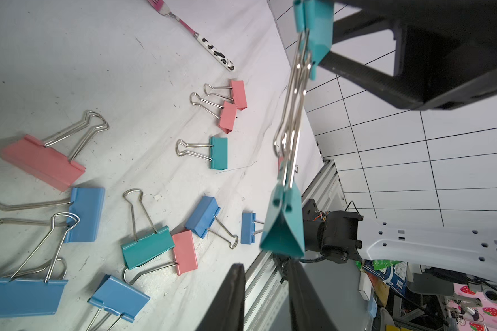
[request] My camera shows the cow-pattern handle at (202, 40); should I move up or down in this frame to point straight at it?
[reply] Up.
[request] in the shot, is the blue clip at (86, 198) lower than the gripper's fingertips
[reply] No.
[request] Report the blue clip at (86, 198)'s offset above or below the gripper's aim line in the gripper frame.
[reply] 2.8 cm down.
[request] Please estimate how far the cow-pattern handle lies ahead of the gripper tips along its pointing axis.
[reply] Roughly 30.9 cm.
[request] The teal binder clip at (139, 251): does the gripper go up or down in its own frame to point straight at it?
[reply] Down.
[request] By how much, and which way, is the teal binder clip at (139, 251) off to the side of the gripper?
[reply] 13.7 cm left.
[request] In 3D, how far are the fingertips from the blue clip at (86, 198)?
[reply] Roughly 19.8 cm.
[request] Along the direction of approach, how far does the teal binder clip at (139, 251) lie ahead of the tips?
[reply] Roughly 8.7 cm.
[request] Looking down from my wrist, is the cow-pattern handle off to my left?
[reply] Yes.
